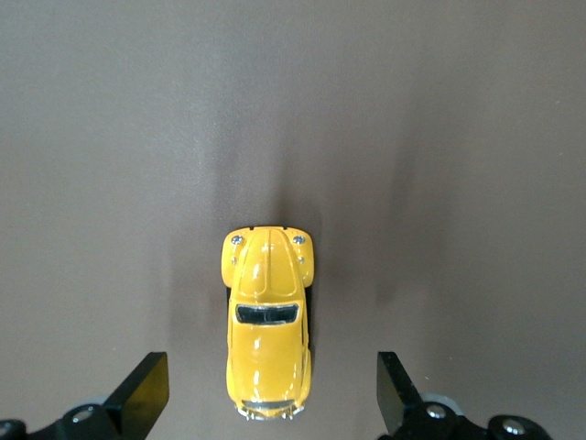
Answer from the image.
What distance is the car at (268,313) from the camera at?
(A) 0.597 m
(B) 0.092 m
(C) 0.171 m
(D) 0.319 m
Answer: (C)
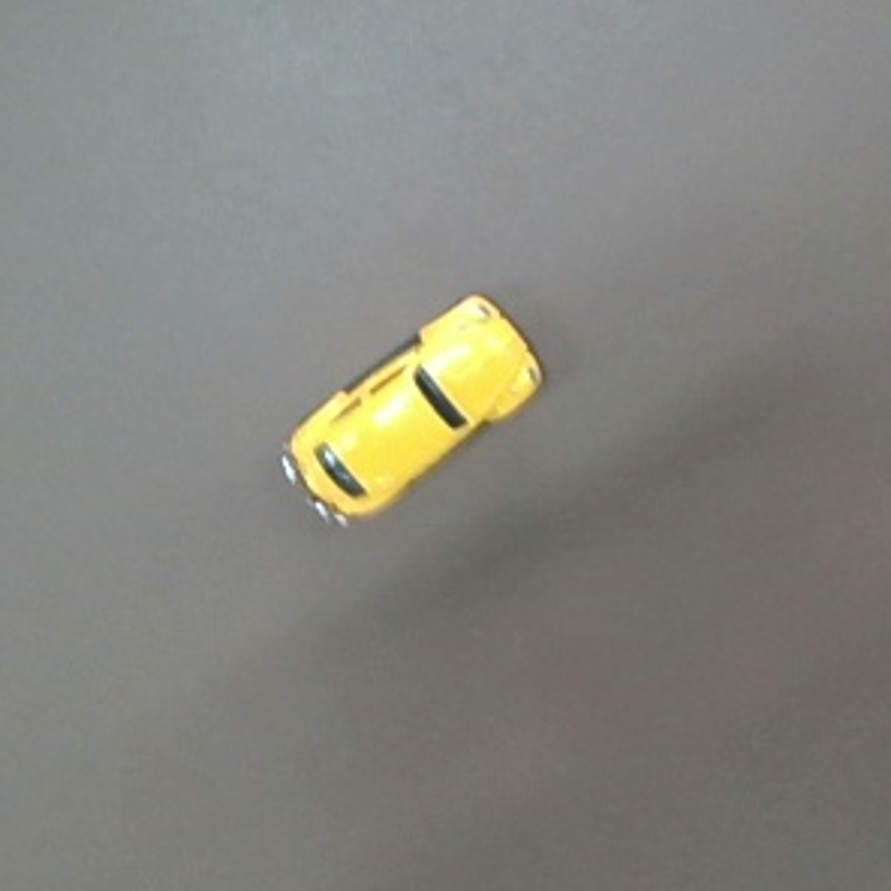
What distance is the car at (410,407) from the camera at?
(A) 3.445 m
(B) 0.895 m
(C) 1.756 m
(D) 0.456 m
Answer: (D)
